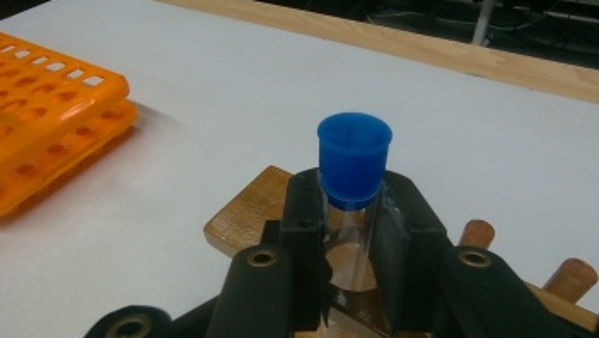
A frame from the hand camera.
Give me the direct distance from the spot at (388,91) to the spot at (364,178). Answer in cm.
26.2 centimeters.
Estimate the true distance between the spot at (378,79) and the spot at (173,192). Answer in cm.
19.7 centimeters.
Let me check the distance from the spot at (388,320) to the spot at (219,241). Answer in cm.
5.9 centimeters.
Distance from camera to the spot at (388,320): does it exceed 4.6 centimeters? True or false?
True.
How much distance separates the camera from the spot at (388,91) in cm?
31.5 centimeters.
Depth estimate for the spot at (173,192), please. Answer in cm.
24.9 centimeters.
